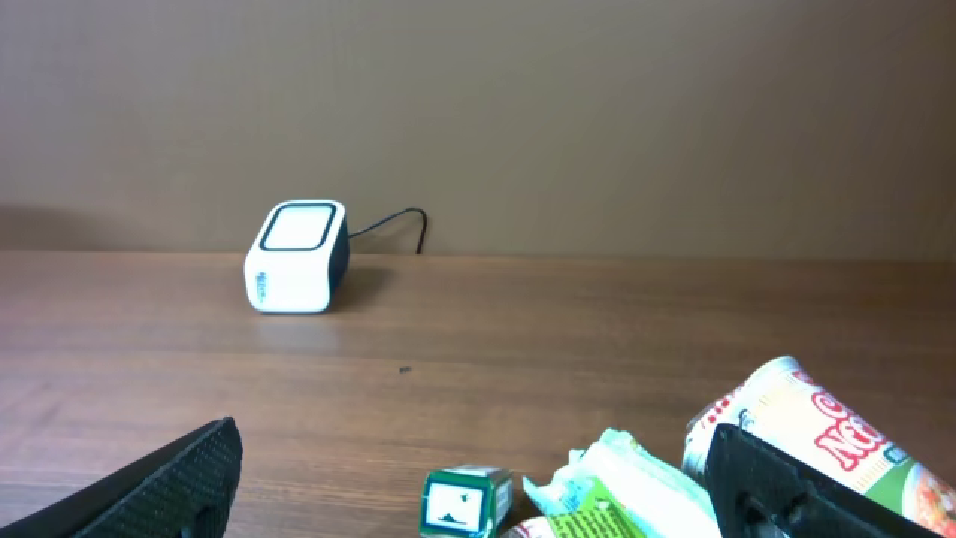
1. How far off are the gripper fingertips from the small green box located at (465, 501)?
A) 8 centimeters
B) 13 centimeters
B
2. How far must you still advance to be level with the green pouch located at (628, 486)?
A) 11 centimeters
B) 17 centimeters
A
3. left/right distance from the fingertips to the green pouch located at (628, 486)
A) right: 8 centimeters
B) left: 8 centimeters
A
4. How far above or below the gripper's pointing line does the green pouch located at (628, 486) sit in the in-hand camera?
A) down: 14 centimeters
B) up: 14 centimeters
A
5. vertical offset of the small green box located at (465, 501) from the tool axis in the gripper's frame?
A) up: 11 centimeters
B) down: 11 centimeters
B
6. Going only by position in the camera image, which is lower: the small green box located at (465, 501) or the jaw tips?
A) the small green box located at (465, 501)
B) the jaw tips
A
